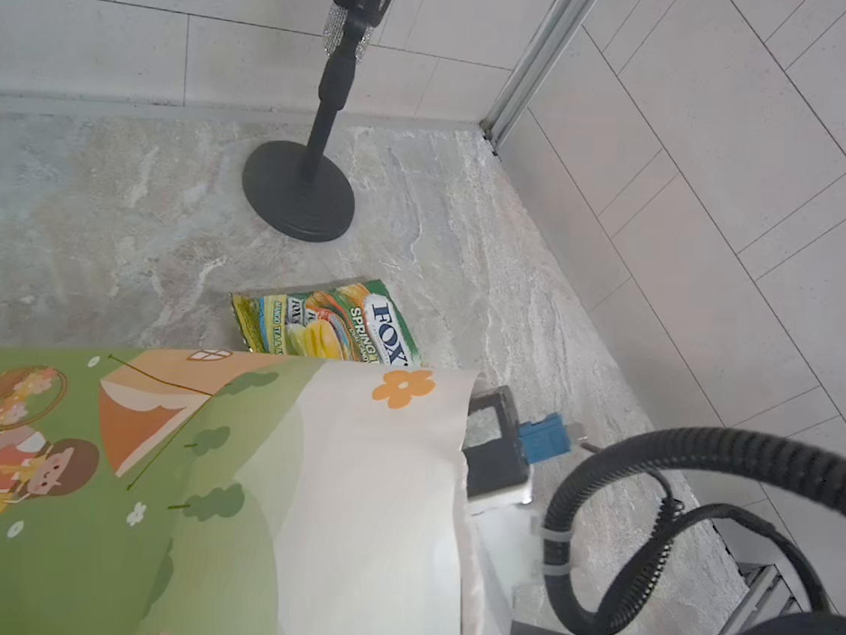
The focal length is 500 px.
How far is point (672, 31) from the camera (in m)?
0.594
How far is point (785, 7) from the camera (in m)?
0.518
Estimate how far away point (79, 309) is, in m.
0.369
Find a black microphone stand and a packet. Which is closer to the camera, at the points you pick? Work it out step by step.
Black microphone stand: pixel (296, 185), depth ≈ 50.9 cm
Packet: pixel (341, 323), depth ≈ 46.2 cm
Compare the depths: 46.2 < 50.9
Closer to the camera: packet
